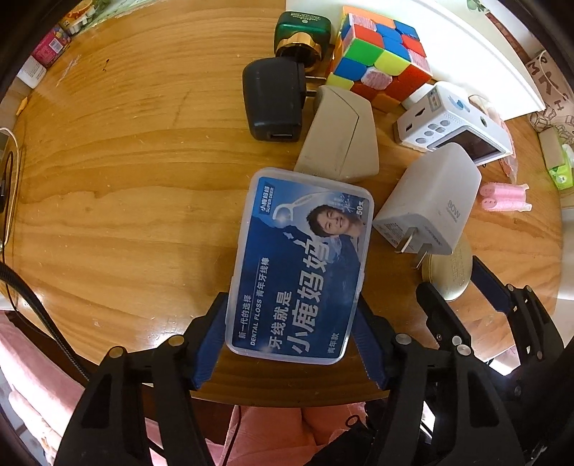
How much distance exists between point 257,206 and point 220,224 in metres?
0.038

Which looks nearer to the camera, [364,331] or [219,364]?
[364,331]

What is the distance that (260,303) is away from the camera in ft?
0.305

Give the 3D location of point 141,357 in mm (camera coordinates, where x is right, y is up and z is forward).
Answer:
(-59, -48, 65)

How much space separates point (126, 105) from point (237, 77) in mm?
94

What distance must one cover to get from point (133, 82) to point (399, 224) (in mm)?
226

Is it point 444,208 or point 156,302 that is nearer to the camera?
point 444,208

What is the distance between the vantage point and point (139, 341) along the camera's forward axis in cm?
11.6

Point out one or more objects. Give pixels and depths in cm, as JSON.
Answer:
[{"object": "black charger", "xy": [274, 99], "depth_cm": 10.3}, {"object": "wooden tabletop", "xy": [126, 161], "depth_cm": 11.6}, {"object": "dental floss box", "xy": [300, 265], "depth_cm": 9.4}, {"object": "white charger", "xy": [431, 204], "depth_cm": 8.1}, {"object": "beige case", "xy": [339, 138], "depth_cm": 10.5}]

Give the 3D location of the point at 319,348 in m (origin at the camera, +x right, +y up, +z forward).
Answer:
(0.015, -0.051, 0.094)

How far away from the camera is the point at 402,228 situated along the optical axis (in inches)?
3.99

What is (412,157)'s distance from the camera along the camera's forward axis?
0.445 ft

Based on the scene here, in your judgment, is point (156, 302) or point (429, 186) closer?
point (429, 186)

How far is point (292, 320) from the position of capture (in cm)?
9.3

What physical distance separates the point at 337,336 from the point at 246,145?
117mm

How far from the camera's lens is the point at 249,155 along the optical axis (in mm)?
125

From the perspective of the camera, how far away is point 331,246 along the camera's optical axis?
9.6cm

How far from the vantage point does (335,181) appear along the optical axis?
0.098 metres
